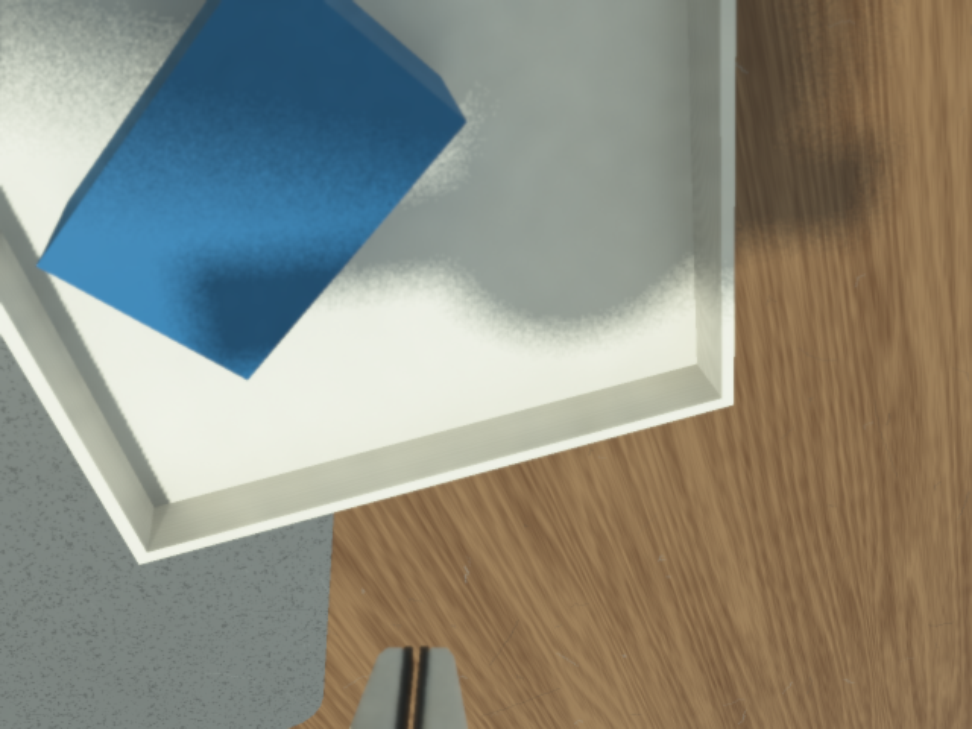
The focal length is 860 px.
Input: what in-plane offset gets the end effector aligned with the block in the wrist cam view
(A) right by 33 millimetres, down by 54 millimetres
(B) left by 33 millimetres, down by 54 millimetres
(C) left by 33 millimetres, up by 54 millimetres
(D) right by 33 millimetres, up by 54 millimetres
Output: (C) left by 33 millimetres, up by 54 millimetres
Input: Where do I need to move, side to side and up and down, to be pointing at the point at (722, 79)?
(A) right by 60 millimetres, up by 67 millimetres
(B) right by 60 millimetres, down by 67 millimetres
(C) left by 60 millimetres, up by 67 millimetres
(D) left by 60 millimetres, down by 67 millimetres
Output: (A) right by 60 millimetres, up by 67 millimetres
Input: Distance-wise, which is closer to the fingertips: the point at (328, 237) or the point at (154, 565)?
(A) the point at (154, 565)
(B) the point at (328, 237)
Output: (B) the point at (328, 237)
